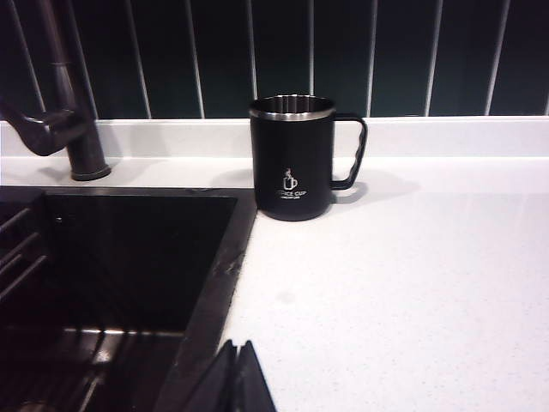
can u tell if the mug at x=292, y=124 is left or right of gripper
Answer: right
Am I, at my fingertips, closer than 90cm to the faucet?
Answer: yep
How far is the mug in front of your fingers, counting only the direction they point? (Unit: cm)
Answer: 28.0cm
